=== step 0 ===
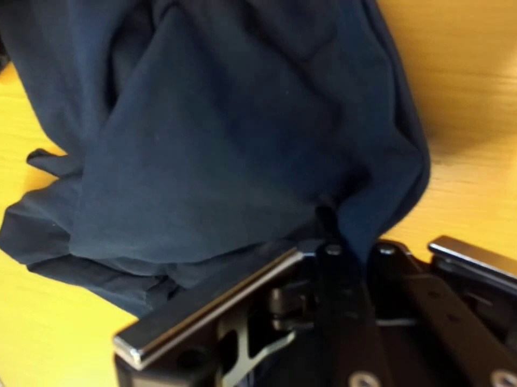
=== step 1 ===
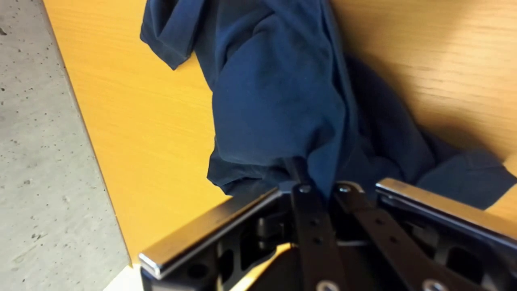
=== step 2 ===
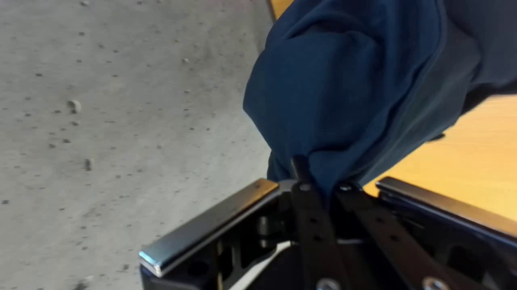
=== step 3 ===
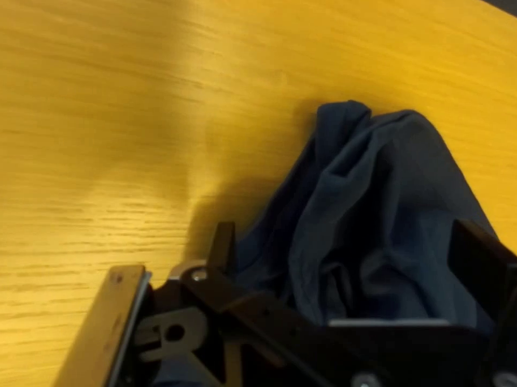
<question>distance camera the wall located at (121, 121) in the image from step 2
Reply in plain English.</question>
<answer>Roughly 26.6 cm.</answer>
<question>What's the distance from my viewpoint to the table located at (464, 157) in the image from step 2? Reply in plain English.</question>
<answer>Looks like 43.4 cm.</answer>
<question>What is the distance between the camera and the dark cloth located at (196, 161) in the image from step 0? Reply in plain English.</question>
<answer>Somewhere near 18.5 cm.</answer>
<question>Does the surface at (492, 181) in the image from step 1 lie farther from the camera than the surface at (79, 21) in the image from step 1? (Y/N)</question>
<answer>N</answer>
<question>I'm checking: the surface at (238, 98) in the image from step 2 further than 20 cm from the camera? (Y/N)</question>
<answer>Y</answer>
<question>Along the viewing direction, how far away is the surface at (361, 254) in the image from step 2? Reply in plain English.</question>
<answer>I'd estimate 9.1 cm.</answer>
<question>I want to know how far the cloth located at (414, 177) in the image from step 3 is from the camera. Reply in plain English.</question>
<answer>Somewhere near 21.8 cm.</answer>
